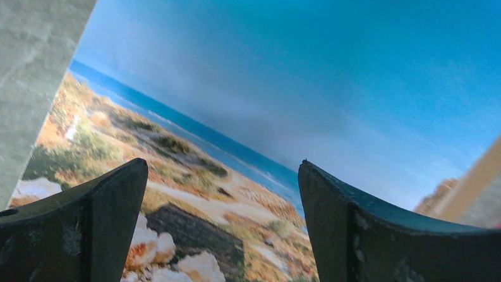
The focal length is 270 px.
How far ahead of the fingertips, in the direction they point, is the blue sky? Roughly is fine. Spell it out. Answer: Seven centimetres.
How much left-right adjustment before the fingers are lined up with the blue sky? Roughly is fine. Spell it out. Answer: Right: eight centimetres.
